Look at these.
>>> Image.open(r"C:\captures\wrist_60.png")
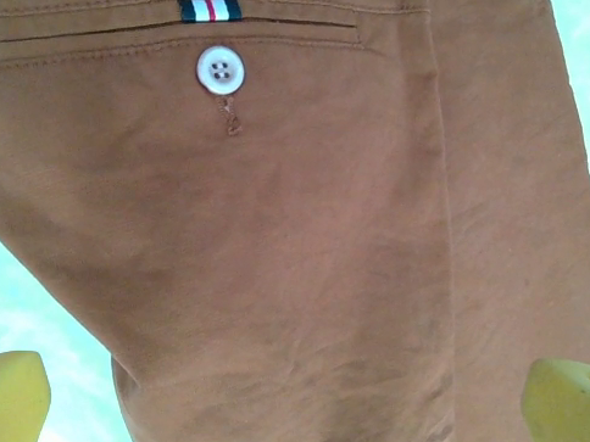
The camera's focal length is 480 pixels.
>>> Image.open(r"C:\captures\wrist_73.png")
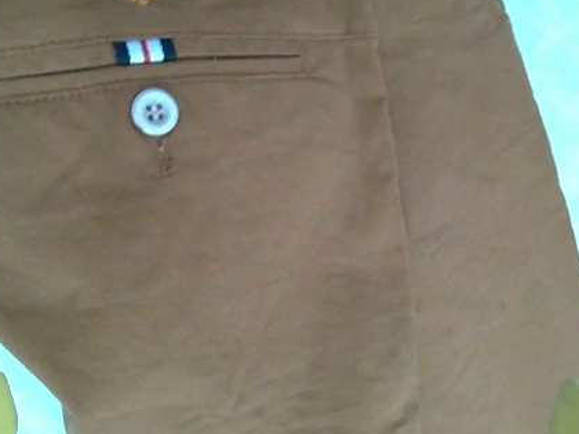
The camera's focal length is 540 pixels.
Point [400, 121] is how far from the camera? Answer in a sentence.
That's 25.9 centimetres.
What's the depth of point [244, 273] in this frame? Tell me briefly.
About 19.8 centimetres.
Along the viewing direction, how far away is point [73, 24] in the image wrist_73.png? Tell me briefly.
Roughly 16.5 centimetres from the viewpoint.
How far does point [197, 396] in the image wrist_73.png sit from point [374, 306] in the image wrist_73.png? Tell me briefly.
Looks like 9.0 centimetres.
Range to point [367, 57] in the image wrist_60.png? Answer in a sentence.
The camera is 18.0 centimetres from point [367, 57] in the image wrist_60.png.
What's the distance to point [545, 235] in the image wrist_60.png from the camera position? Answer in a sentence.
It's 30.2 centimetres away.
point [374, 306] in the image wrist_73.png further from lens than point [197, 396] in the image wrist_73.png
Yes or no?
yes
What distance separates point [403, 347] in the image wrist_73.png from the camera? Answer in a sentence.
It's roughly 24.6 centimetres from the lens.
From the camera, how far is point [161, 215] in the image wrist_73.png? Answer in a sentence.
It's roughly 18.2 centimetres from the lens.
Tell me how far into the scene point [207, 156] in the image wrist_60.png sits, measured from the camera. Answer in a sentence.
The camera is 15.4 centimetres from point [207, 156] in the image wrist_60.png.
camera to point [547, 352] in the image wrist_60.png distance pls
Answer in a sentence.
The camera is 33.2 centimetres from point [547, 352] in the image wrist_60.png.
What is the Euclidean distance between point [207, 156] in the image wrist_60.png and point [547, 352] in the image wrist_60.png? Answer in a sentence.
They're about 29.0 centimetres apart.
